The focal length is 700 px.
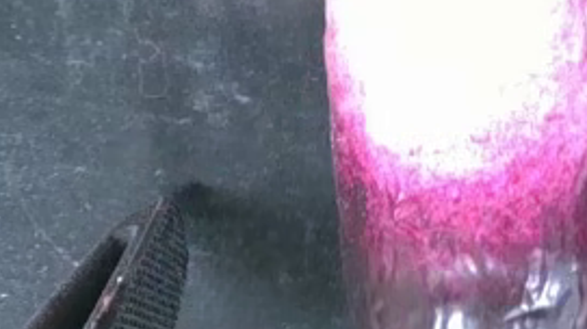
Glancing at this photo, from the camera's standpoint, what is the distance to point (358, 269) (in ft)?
0.32

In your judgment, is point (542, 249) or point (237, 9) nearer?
point (542, 249)

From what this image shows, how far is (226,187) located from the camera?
0.437 ft

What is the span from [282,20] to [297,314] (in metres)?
0.07

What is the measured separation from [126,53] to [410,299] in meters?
0.06

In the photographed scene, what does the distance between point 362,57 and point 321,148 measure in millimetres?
43

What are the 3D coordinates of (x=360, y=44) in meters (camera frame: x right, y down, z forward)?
(0.008, -0.014, 0.084)

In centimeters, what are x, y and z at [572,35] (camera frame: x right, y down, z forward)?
(3.2, -1.5, 7.8)

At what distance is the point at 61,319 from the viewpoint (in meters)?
0.10

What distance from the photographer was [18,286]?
0.16 metres

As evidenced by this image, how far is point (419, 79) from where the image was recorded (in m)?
0.08

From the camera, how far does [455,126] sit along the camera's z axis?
8.2cm

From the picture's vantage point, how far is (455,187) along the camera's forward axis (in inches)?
3.33

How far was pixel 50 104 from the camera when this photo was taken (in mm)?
125

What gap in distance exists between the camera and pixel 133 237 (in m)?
0.11

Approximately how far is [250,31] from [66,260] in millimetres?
67

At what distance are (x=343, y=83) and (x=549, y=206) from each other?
0.03m

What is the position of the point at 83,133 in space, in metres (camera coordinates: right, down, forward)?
(-0.036, -0.005, 0.129)

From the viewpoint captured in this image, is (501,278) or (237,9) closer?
(501,278)

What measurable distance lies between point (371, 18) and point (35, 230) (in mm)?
91
